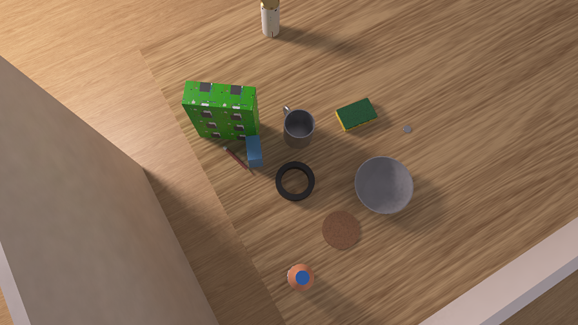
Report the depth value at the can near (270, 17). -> ~106.6 cm
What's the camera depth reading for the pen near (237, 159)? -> ~103.5 cm
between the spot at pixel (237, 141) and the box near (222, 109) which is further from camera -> the spot at pixel (237, 141)
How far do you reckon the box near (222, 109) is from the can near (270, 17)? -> ~36.6 cm
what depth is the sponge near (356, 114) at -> ~106.8 cm
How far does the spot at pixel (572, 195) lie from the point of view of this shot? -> ~104.5 cm
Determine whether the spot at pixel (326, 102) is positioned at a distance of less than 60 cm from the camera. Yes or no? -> no
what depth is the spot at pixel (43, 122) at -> ~95.7 cm
